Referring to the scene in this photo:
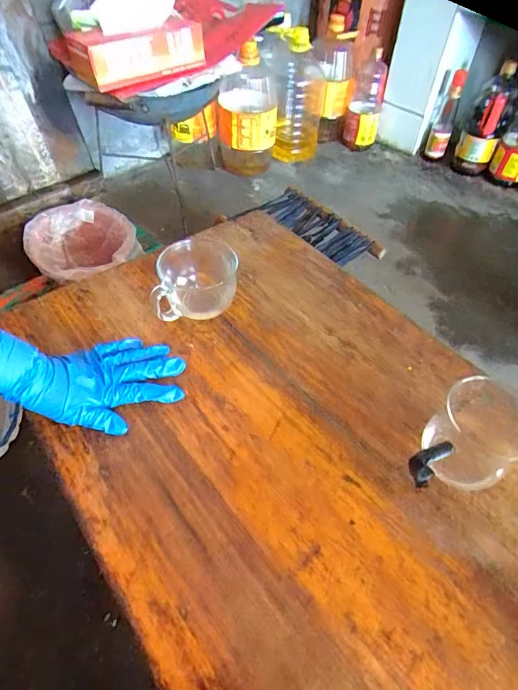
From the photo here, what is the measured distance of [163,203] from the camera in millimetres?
1141

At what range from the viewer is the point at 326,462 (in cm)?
43.8

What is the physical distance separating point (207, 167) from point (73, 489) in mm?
1062

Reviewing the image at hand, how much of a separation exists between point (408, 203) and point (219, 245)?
2.296 ft

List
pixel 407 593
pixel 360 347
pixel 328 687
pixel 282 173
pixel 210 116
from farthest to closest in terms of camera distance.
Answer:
pixel 282 173 → pixel 210 116 → pixel 360 347 → pixel 407 593 → pixel 328 687

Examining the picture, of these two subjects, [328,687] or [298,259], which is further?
[298,259]

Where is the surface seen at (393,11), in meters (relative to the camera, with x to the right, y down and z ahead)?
(0.373, -0.927, 1.159)

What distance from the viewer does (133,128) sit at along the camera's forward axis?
3.873 feet

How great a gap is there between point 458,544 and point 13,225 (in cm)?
91.2

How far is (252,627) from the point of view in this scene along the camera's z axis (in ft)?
1.13

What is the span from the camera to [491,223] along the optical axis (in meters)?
1.10

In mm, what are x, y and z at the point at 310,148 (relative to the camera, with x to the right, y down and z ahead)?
(154, -590, 1247)

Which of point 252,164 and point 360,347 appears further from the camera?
point 252,164

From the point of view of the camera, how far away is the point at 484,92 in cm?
110.4

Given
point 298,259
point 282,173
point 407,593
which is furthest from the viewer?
point 282,173

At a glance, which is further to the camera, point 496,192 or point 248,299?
point 496,192

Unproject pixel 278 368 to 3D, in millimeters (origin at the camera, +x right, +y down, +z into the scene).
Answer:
(24, 30, 520)

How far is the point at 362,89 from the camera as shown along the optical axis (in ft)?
3.98

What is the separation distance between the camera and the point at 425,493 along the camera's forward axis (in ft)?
1.36

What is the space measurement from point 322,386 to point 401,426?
0.10 meters

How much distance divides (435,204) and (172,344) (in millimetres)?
916

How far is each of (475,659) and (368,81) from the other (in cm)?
133.6

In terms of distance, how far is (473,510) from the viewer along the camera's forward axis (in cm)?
40.4
